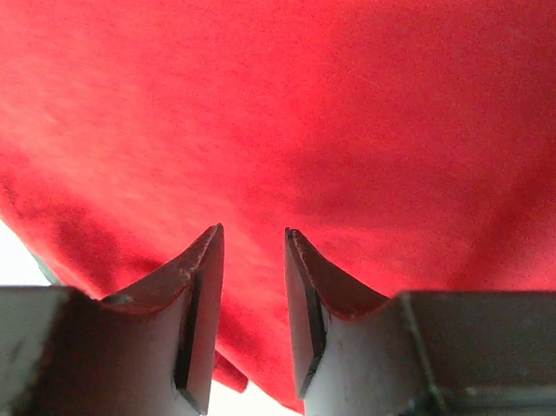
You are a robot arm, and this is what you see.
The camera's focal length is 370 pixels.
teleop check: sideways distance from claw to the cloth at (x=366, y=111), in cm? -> right: 3.7 cm
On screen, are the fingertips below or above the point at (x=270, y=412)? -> above
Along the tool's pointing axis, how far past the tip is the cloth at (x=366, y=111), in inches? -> 0.5 in
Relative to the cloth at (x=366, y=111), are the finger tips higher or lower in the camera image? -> lower
